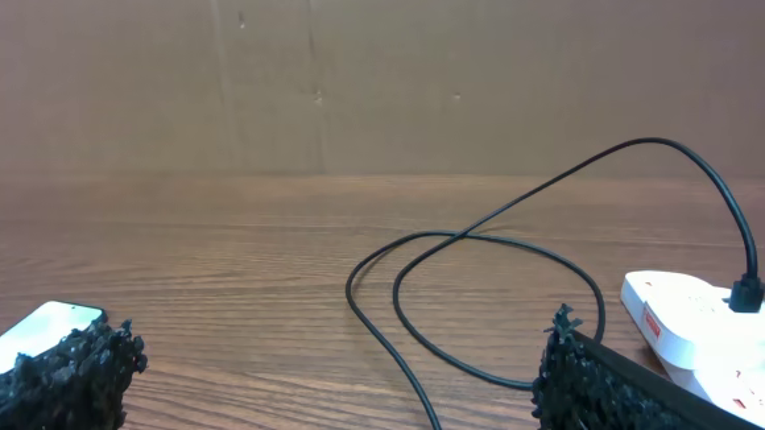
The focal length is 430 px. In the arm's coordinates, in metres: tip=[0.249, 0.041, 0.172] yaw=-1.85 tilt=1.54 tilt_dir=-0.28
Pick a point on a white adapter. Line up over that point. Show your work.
White adapter: pixel (704, 338)
Where the gripper would land: below the image
Offset right in the image ≈ 0.211 m
Offset up in the image ≈ 0.124 m
Image right, in the arm's axes = (cos(yaw), sin(yaw)) = (cos(-1.85), sin(-1.85)) = (-0.276, -0.961)
Image up, in the arm's axes = (-sin(yaw), cos(yaw)) = (0.961, -0.276)
Move = offset right * image right + offset up * image up = 0.211 * (-0.276, -0.961) + 0.124 * (0.961, -0.276) = (0.061, -0.237) m
Target = tip + move = (0.249, 0.041) + (0.061, -0.237) = (0.310, -0.196) m
Distance to move = sqrt(0.061^2 + (-0.237)^2) = 0.245 m
Already lined up (within 0.02 m)? 0.245 >= 0.02, so no
